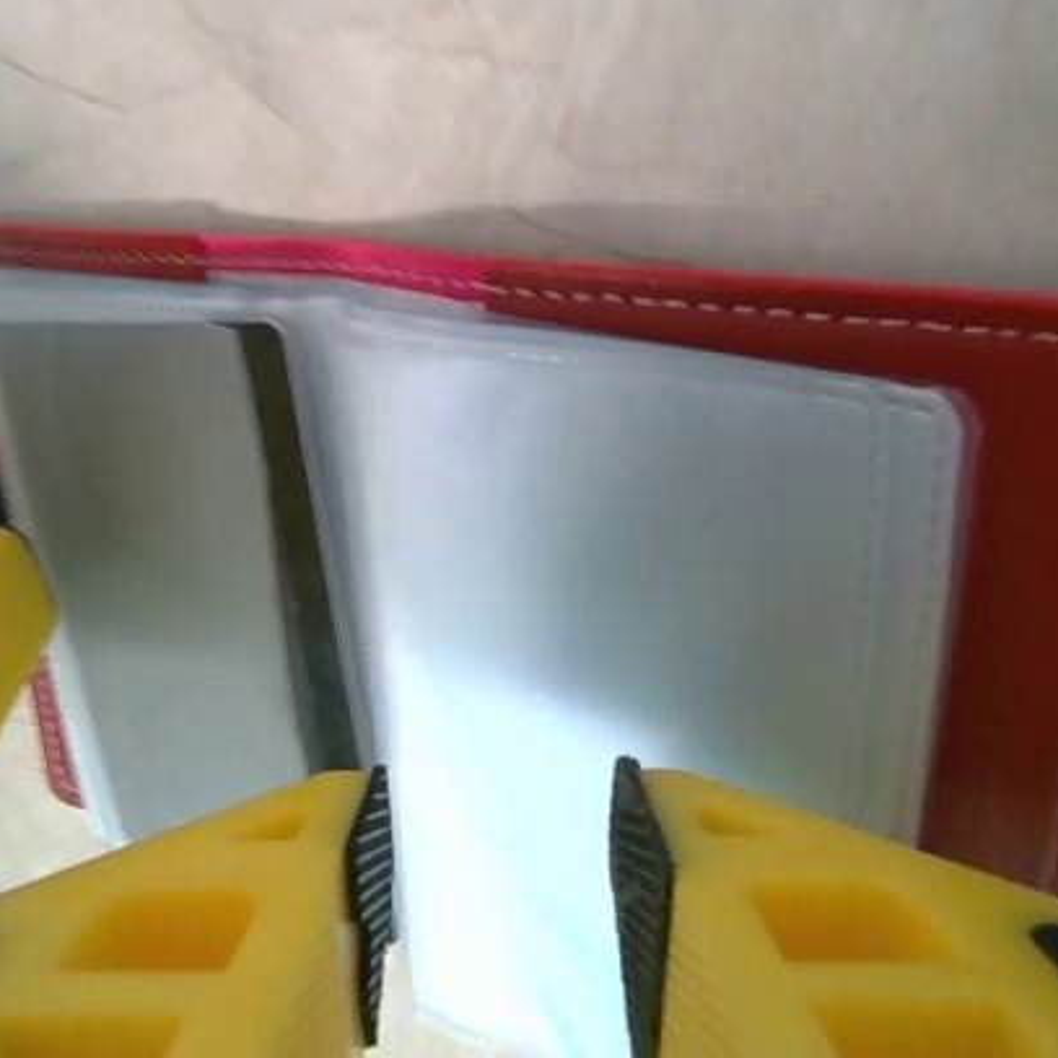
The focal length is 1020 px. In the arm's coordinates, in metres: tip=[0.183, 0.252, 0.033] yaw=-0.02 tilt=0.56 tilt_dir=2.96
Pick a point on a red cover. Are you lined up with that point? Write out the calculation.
Red cover: pixel (1041, 540)
Spot straight below the gripper: (598, 707)
Gap right in the picture ~ 0.037 m
Gap up in the picture ~ 0.027 m
Picture right, in the arm's axes = (cos(yaw), sin(yaw)) = (cos(-0.02), sin(-0.02)) = (1.000, -0.020)
Picture up, in the arm's axes = (-sin(yaw), cos(yaw)) = (0.020, 1.000)
Move = gap right * picture right + gap up * picture up = 0.037 * (1.000, -0.020) + 0.027 * (0.020, 1.000) = (0.038, 0.026) m
Goal = tip + move = (0.183, 0.252) + (0.038, 0.026) = (0.221, 0.278) m
Distance to move = sqrt(0.038**2 + 0.026**2) = 0.046 m
Lined up (within 0.02 m)? 0.046 >= 0.02, so no
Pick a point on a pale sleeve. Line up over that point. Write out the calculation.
Pale sleeve: pixel (626, 566)
Spot straight below the gripper: (598, 707)
Gap right in the picture ~ 0.002 m
Gap up in the picture ~ 0.017 m
Picture right, in the arm's axes = (cos(yaw), sin(yaw)) = (cos(-0.02), sin(-0.02)) = (1.000, -0.020)
Picture up, in the arm's axes = (-sin(yaw), cos(yaw)) = (0.020, 1.000)
Move = gap right * picture right + gap up * picture up = 0.002 * (1.000, -0.020) + 0.017 * (0.020, 1.000) = (0.002, 0.017) m
Goal = tip + move = (0.183, 0.252) + (0.002, 0.017) = (0.185, 0.269) m
Distance to move = sqrt(0.002**2 + 0.017**2) = 0.017 m
Lined up already (within 0.02 m)? 0.017 < 0.02, so yes
